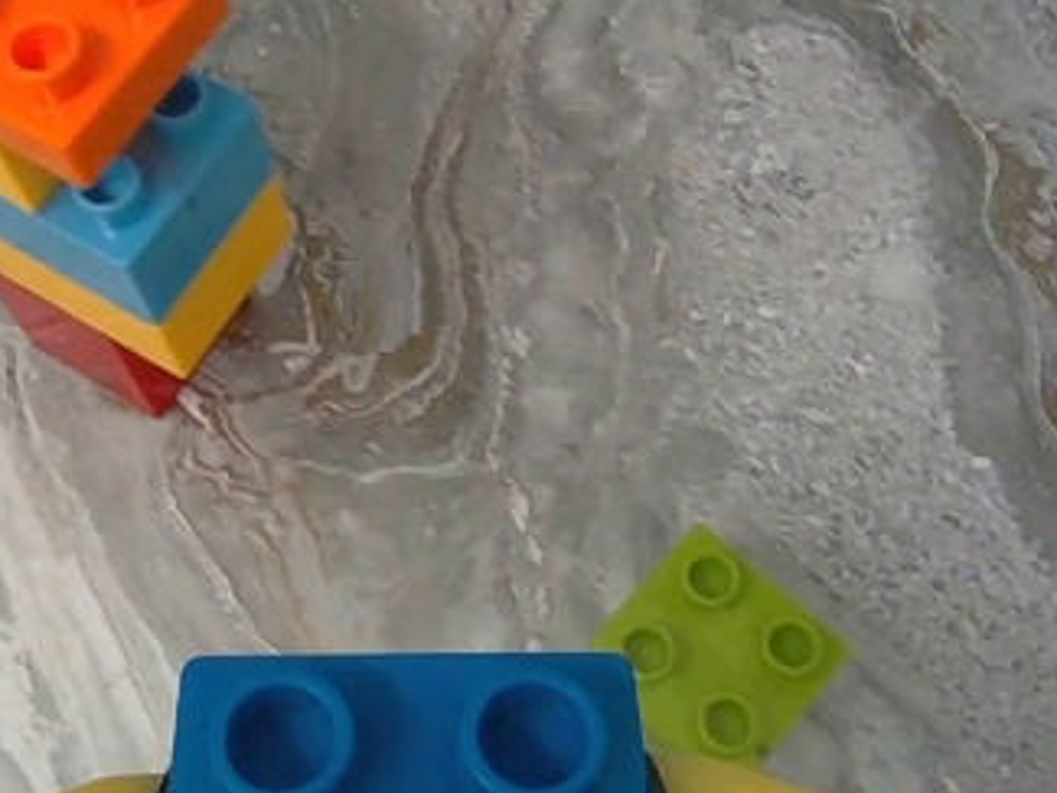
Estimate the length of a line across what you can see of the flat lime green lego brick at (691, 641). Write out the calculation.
True size ~ 3.1 cm
Opposite edges: (633, 590), (790, 728)
Apparent size = sqrt((790 - 633)**2 + (728 - 590)**2) = 209 px
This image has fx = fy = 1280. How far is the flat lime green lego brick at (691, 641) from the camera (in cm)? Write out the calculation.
Depth = focal length * true size / apparent size = 1280 * 3.1 / 209 = 19.0 cm
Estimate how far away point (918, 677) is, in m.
0.217
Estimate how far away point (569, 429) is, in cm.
24.0
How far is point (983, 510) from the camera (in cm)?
22.8
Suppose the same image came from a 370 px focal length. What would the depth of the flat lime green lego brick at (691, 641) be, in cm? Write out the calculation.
Depth = focal length * true size / apparent size = 370 * 3.1 / 209 = 5.5 cm
